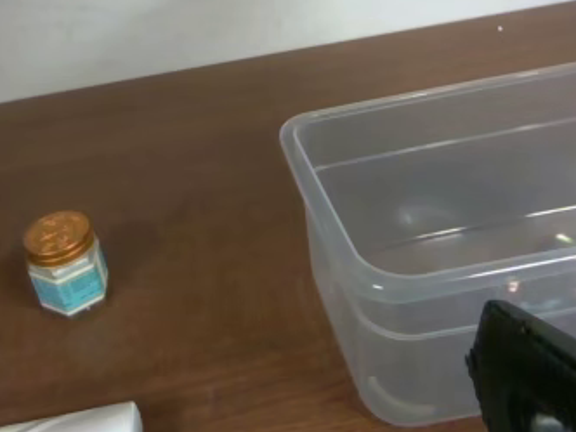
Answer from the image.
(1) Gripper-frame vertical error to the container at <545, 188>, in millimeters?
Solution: 107 millimeters down
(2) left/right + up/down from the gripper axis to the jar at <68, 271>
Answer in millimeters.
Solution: 77 millimeters to the left, 135 millimeters down
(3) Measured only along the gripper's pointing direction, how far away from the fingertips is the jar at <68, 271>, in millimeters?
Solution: 178 millimeters
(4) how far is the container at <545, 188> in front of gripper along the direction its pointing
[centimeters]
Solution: 22.1 centimeters
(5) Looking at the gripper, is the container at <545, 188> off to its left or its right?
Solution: Right
